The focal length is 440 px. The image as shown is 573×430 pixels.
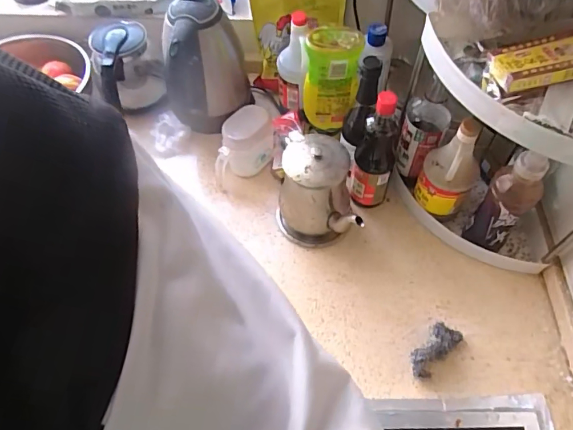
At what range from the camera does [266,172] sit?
0.841 m

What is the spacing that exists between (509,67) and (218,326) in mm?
474

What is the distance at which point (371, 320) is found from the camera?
0.690 metres

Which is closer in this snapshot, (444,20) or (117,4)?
(444,20)

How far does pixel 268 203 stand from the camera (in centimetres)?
81.8

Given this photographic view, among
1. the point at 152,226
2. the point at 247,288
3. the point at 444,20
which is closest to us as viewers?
the point at 152,226

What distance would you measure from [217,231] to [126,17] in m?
0.770

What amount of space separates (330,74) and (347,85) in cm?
3.7

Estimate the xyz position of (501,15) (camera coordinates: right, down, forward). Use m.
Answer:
(0.271, -0.251, 0.527)

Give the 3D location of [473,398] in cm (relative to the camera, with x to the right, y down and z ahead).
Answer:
(26.8, 26.0, 62.5)

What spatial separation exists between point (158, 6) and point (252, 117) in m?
0.331

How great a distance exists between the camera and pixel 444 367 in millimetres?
653

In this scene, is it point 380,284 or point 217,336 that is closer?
point 217,336

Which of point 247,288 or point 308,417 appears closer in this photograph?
point 308,417

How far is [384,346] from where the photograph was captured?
669 millimetres

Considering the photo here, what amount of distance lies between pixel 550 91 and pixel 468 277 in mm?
325

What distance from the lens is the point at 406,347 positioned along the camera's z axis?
0.668m

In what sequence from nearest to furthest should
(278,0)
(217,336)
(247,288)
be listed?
(217,336)
(247,288)
(278,0)

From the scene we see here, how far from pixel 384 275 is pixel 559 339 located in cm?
27.9

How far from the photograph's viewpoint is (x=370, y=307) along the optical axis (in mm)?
702

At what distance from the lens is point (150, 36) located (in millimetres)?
921

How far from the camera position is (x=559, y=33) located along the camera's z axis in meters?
0.535

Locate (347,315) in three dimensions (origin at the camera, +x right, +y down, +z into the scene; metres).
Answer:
(0.097, 0.157, 0.698)
